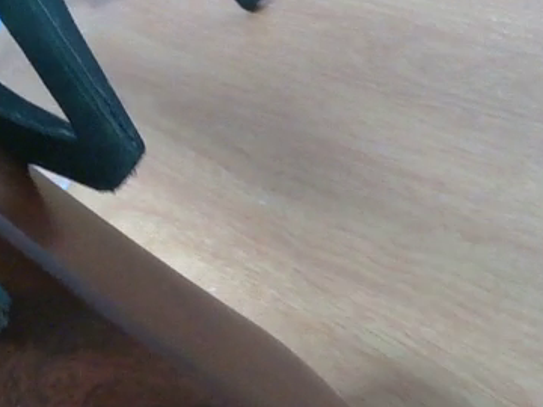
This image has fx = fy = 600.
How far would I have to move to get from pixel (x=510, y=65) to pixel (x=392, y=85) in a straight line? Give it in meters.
About 0.068m apart.

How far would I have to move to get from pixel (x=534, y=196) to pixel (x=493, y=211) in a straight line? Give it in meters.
About 0.020m apart.

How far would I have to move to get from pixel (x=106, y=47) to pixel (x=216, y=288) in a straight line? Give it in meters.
About 0.307m apart.

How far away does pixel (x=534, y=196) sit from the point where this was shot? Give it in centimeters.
Its depth is about 28.9cm.

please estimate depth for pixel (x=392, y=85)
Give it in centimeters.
Maybe 37.4cm.

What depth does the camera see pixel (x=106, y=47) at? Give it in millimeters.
It's roughly 534mm from the lens.

